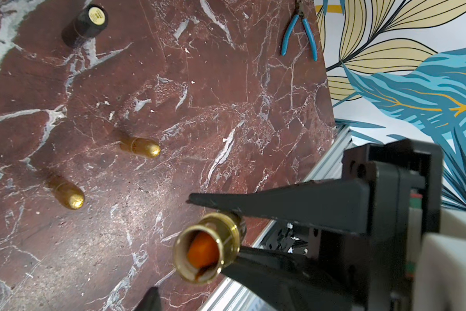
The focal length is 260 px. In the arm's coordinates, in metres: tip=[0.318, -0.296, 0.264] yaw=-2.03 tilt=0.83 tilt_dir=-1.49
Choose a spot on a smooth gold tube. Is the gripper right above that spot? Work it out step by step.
Smooth gold tube: at (141, 146)
Going straight down, the gripper lands at: (81, 199)
Gap right in the image ≈ 0.063 m
Gap up in the image ≈ 0.038 m
Image right, in the arm's axes = (cos(yaw), sin(yaw)) = (cos(-2.03), sin(-2.03)) = (-0.443, -0.896)
Image up, in the arm's axes = (-sin(yaw), cos(yaw)) = (0.896, -0.443)
Move = gap right · image right + gap up · image up = 0.063 · (-0.443, -0.896) + 0.038 · (0.896, -0.443) = (0.006, -0.073) m
Target = tip + move = (0.318, -0.296) + (0.006, -0.073) = (0.324, -0.369) m
Distance to move = √(0.006² + (-0.073)²) = 0.073 m
Lined up (within 0.02 m)? 0.073 ≥ 0.02, so no
